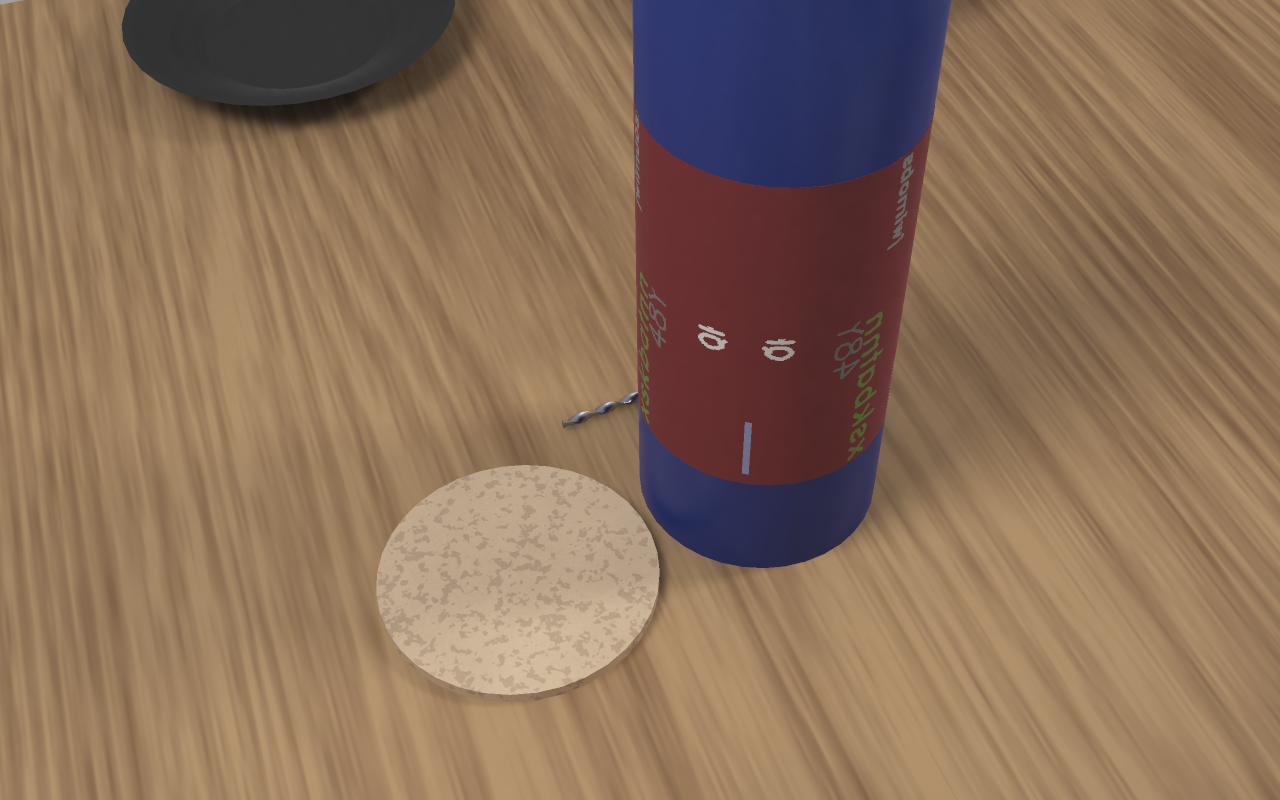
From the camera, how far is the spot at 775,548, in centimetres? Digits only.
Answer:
46.8
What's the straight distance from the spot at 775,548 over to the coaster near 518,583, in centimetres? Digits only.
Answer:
7.9
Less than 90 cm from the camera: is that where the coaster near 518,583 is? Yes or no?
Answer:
Yes.
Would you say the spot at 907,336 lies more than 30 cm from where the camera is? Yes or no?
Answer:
Yes.
